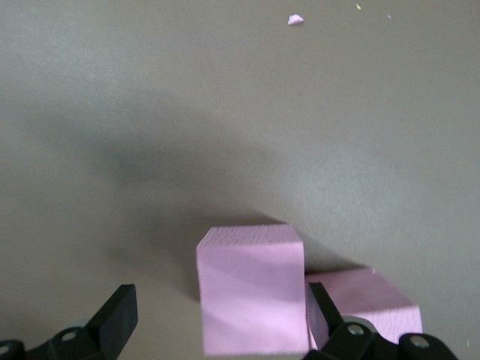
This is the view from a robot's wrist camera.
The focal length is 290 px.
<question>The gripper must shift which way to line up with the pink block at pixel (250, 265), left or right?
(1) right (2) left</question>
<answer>1</answer>
